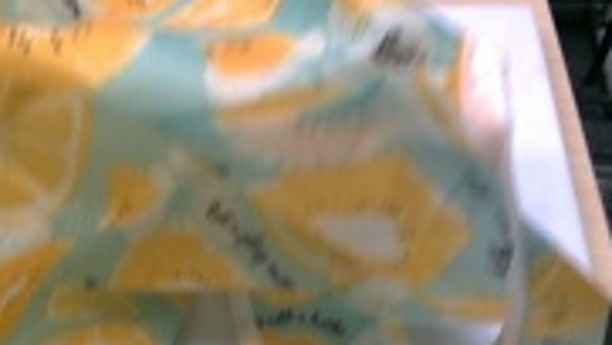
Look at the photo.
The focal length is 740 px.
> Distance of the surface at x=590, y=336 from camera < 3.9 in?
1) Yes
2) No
2)
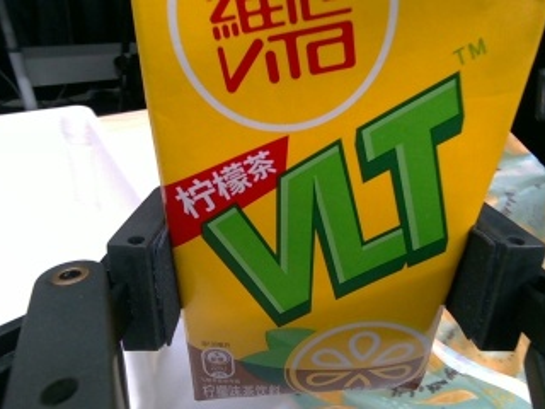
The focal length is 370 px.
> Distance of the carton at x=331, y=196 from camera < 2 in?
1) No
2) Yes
1)
